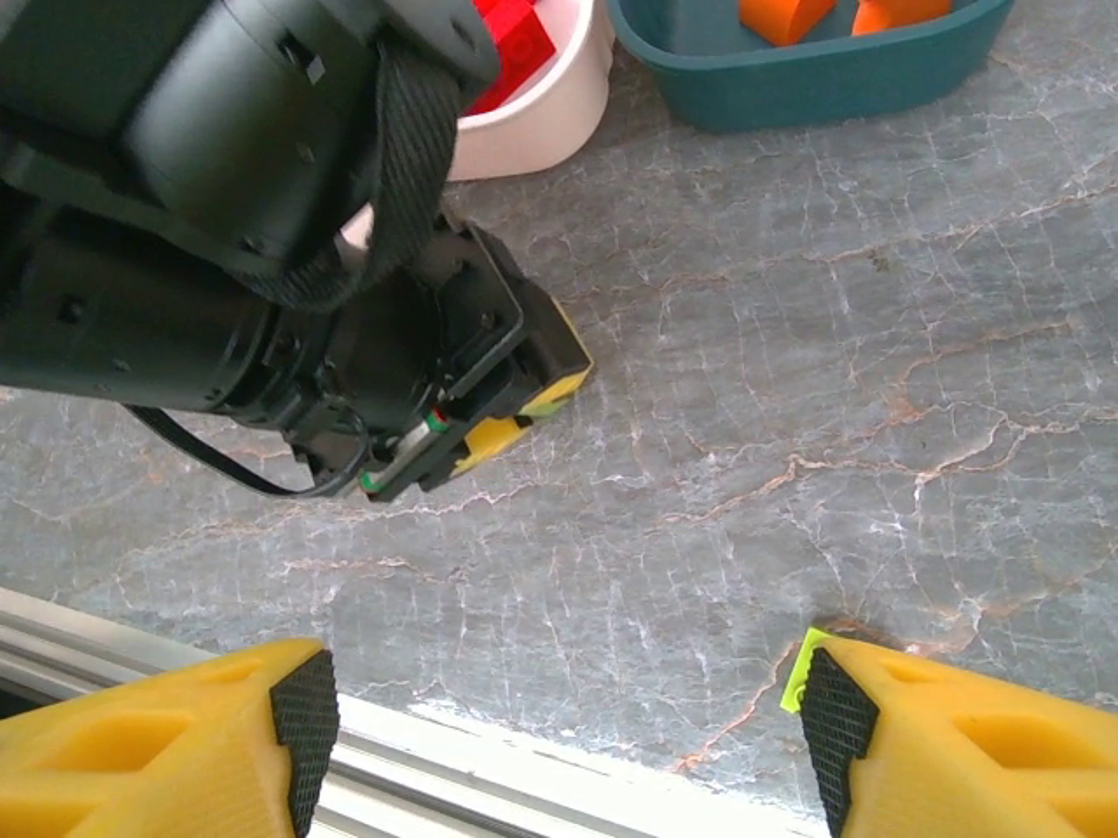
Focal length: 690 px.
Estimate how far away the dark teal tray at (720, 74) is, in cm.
27.7
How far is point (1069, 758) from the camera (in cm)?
6.5
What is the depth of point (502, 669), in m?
0.308
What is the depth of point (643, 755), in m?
0.280
